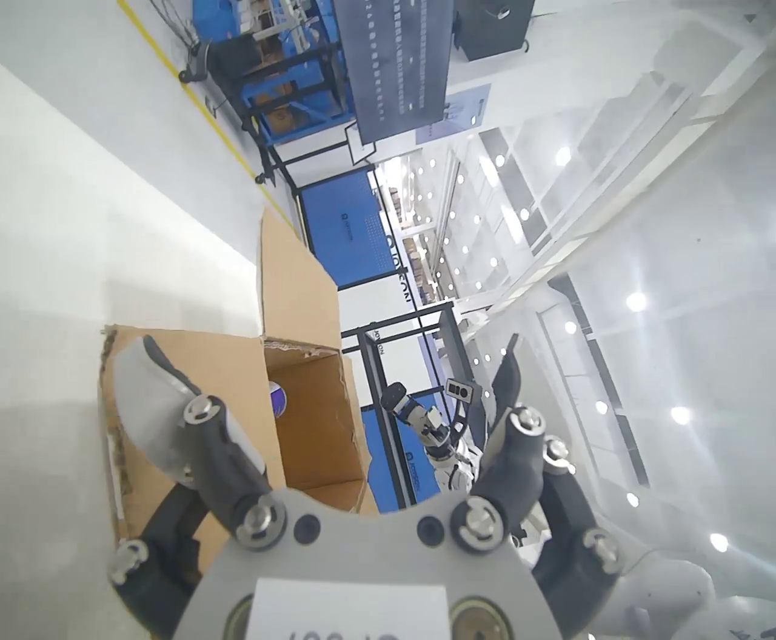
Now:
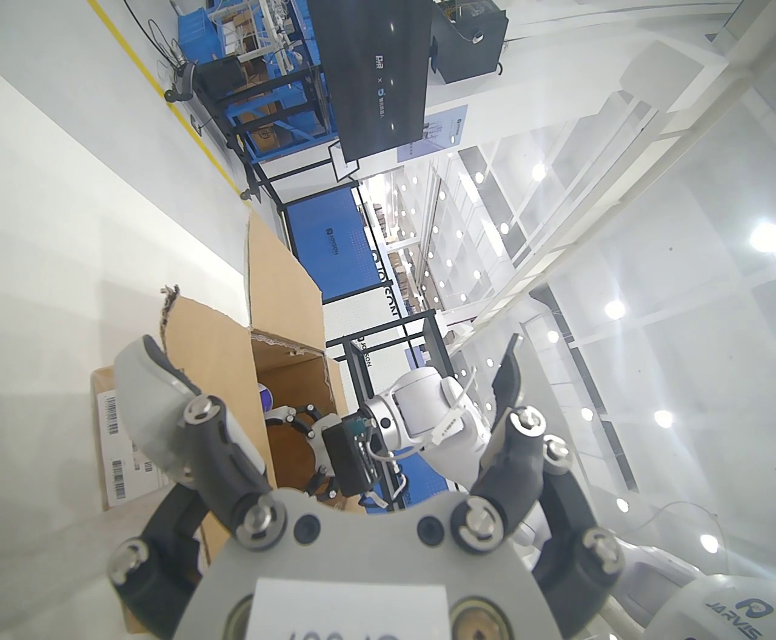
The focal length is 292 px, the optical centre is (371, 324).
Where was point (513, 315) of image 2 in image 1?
[529, 304]
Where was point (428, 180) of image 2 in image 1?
[446, 163]
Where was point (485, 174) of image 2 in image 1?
[506, 157]
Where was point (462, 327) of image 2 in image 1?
[477, 316]
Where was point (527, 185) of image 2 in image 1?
[550, 170]
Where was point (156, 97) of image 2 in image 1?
[170, 78]
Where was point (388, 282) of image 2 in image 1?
[402, 269]
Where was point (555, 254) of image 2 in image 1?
[576, 243]
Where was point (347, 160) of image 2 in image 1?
[363, 142]
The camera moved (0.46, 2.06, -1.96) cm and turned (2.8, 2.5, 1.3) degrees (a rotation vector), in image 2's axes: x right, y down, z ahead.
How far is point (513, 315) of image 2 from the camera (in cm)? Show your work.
Match in image 1: (529, 304)
Lens distortion: small
Without the rotation = (529, 304) rotated by (-2.8, -2.5, -1.3) degrees = (512, 315)
Parallax in x = 512 - 513 = -1 px, too small to triangulate
Depth ≈ 588.3 cm
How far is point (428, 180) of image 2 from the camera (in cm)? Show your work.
Match in image 1: (446, 163)
Lens distortion: small
Without the rotation = (446, 163) rotated by (-2.8, -2.5, -1.3) degrees = (427, 181)
Parallax in x = 427 - 428 = -1 px, too small to triangulate
Depth ≈ 490.9 cm
